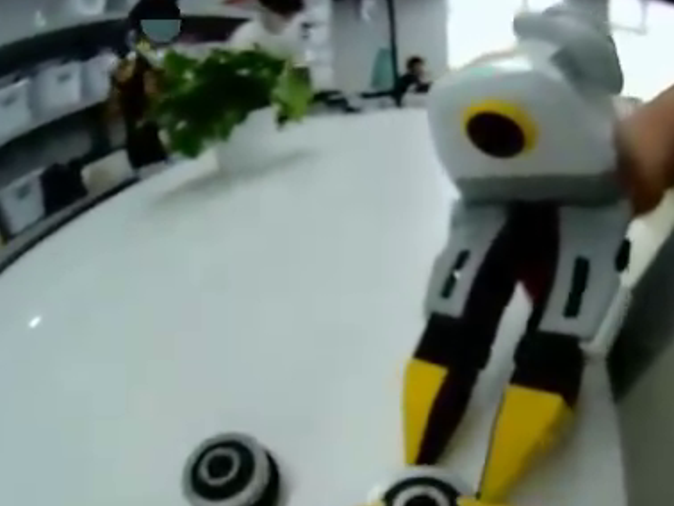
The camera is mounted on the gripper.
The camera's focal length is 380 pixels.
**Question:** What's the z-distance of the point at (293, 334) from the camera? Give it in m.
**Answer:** 0.243m.

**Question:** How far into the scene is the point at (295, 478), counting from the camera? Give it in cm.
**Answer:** 14.6cm.

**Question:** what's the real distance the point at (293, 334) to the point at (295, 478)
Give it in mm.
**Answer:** 108mm.

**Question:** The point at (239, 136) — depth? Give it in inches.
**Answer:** 29.4in.

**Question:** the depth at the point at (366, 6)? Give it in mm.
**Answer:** 1691mm.

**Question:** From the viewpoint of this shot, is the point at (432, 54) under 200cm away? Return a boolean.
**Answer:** False

